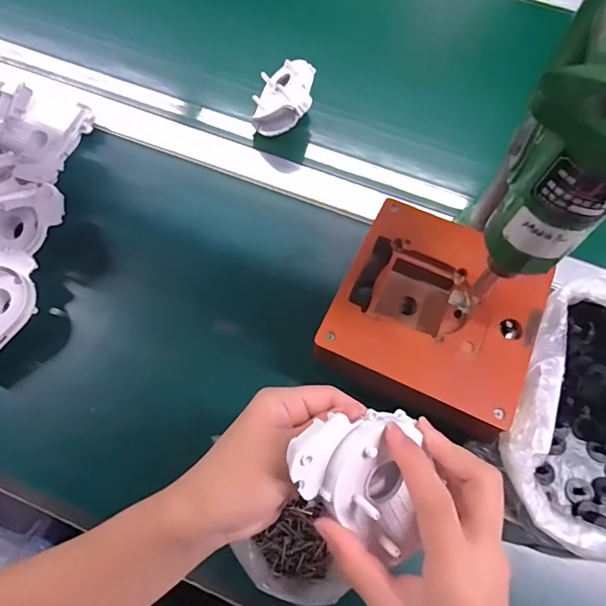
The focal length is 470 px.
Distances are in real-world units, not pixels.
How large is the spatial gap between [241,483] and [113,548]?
90 mm

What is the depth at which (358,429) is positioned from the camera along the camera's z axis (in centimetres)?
24.6

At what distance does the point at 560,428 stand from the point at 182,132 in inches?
19.08

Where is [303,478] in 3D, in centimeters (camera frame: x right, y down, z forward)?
(0.0, 8.9, 23.7)

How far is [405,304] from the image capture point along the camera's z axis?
1.319 feet

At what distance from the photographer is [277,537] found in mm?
317

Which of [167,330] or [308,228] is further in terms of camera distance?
[308,228]

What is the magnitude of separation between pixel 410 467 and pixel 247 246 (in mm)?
305

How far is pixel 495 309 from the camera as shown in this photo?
0.360m

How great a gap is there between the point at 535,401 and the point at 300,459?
0.205 meters

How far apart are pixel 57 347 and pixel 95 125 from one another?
248 mm

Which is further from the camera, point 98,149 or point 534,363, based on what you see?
point 98,149

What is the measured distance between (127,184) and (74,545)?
0.353m

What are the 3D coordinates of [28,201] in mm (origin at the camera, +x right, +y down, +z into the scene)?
(-237, -87, 403)

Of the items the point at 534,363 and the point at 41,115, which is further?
the point at 41,115

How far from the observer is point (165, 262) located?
1.499 feet

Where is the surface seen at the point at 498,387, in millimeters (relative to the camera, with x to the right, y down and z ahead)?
(142, 61, 340)

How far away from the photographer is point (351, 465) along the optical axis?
23.9 centimetres

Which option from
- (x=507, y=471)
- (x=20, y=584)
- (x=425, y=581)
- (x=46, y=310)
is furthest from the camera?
(x=46, y=310)

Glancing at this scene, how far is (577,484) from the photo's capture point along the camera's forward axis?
0.374 meters

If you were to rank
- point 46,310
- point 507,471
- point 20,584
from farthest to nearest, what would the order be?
1. point 46,310
2. point 507,471
3. point 20,584

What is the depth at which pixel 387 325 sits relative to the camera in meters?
0.358

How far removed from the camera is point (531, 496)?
32.6 cm
